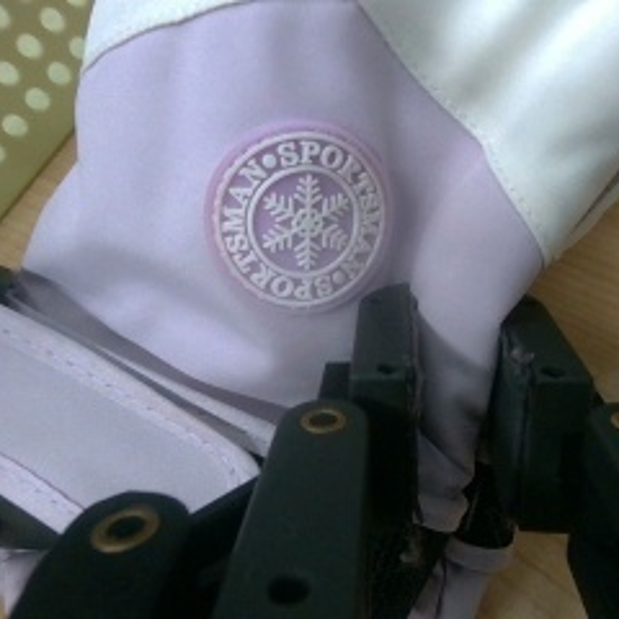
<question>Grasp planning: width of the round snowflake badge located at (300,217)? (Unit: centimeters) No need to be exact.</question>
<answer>About 3 centimeters</answer>
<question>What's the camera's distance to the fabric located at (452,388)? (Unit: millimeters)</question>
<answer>About 93 millimeters</answer>
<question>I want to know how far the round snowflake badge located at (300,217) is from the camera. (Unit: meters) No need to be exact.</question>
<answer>About 0.09 meters</answer>
